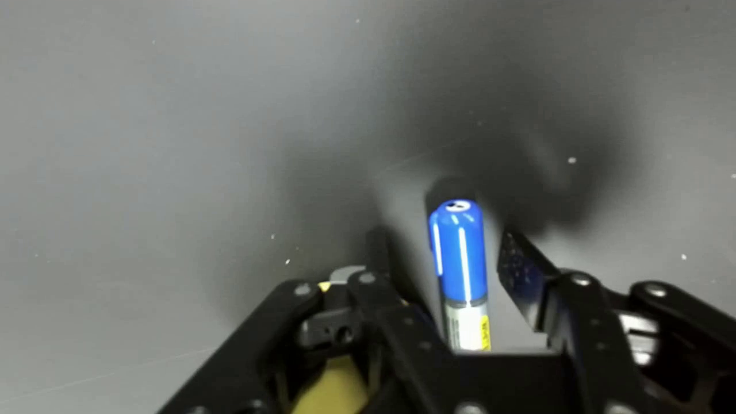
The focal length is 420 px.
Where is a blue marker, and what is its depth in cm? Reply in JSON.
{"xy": [463, 253], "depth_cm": 16.5}
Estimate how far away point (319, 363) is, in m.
0.117
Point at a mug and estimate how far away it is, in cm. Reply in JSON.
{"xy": [334, 391], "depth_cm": 11.6}
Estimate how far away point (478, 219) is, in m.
0.163
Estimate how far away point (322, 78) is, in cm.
15.7
